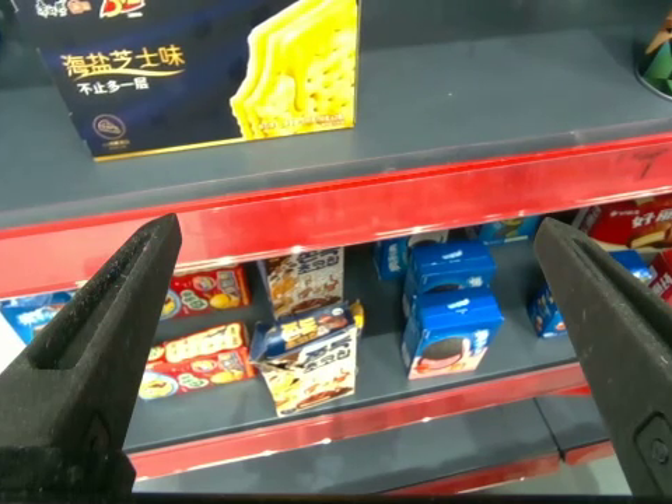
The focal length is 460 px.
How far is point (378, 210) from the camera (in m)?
0.274
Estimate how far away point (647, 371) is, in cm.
8.2
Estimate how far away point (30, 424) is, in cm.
6.8
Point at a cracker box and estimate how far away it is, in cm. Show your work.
Location: (186, 74)
Edges: (53, 79), (354, 79)
Apparent size = 354 − 53 = 301 px
Real size ≈ 16.0 cm
Depth = focal length × real size / apparent size = 460 × 16.0 / 301 = 24.5 cm
